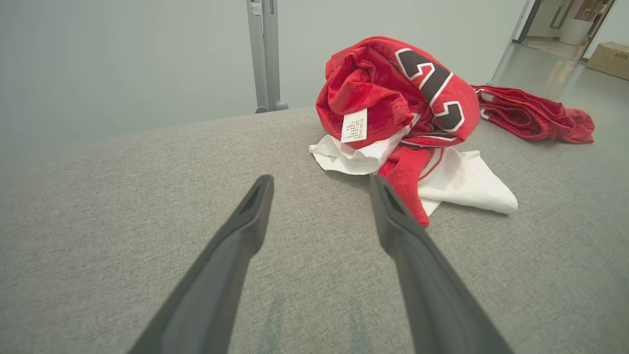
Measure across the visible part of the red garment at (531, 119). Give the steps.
Real size: about 6.0 cm
Edge pixels: (525, 139), (539, 97)
Apparent size = sqrt((539 - 525)^2 + (139 - 97)^2) = 44 px
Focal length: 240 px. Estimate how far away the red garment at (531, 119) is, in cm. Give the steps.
Distance = focal length * real size / apparent size = 240 * 6.0 / 44 = 32.7 cm
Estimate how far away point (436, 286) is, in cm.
6.3
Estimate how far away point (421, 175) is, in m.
0.214
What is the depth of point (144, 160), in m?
0.242
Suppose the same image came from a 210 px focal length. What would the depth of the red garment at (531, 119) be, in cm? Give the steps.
Distance = focal length * real size / apparent size = 210 * 6.0 / 44 = 28.6 cm
